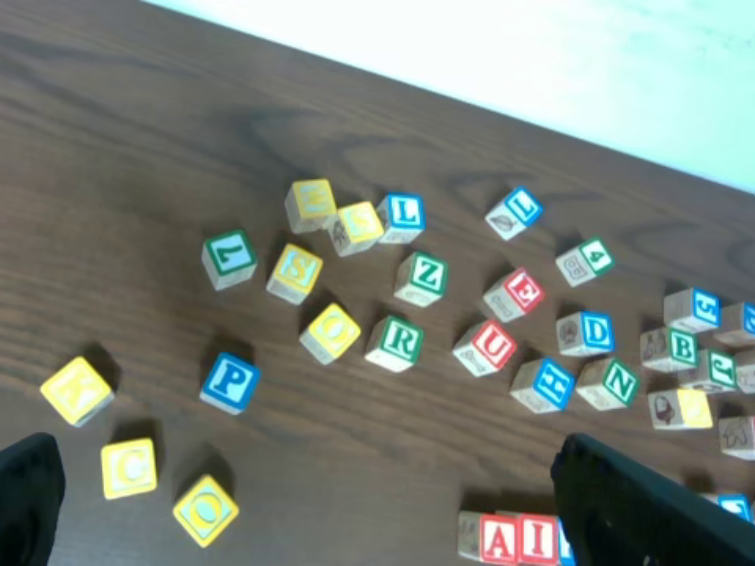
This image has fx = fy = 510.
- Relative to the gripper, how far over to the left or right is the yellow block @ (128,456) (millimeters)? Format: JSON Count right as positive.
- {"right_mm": -105}
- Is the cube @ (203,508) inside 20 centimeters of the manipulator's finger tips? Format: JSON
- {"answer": false}
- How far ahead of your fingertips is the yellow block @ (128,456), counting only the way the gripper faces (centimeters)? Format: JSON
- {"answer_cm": 15.8}
